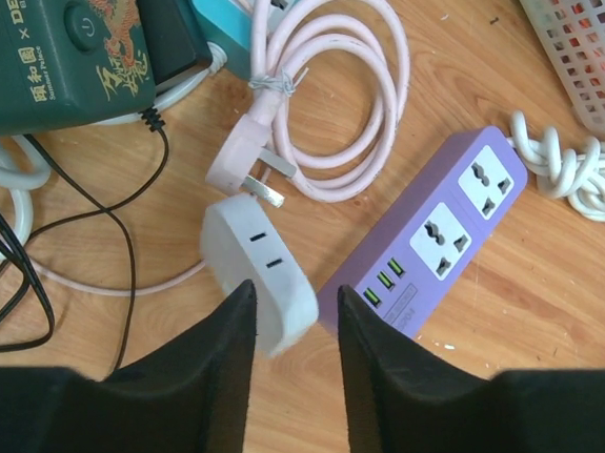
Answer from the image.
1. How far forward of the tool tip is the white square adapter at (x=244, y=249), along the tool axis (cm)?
2.9
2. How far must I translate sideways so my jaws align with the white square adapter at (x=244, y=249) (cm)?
left: 2.1
